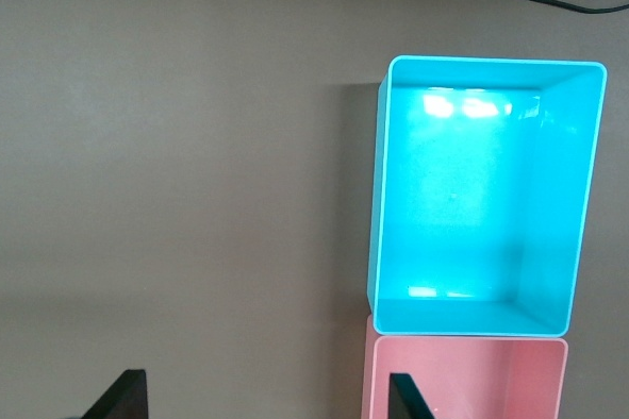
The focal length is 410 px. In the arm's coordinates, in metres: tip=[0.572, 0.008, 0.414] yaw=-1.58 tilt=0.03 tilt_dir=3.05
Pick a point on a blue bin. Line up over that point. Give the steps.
Blue bin: at (381, 187)
Where the gripper would land: (288, 230)
Gap right in the image ≈ 0.109 m
Gap up in the image ≈ 0.062 m
Image right, in the arm's axes = (cos(yaw), sin(yaw)) = (cos(-1.58), sin(-1.58)) = (-0.009, -1.000)
Image up, in the arm's axes = (-sin(yaw), cos(yaw)) = (1.000, -0.009)
Move = gap right · image right + gap up · image up = 0.109 · (-0.009, -1.000) + 0.062 · (1.000, -0.009) = (0.061, -0.110) m
Target = tip + move = (0.572, 0.008) + (0.061, -0.110) = (0.633, -0.102) m
Distance to move = √(0.061² + (-0.110)²) = 0.126 m
Already lined up (within 0.02 m)? 0.126 ≥ 0.02, so no
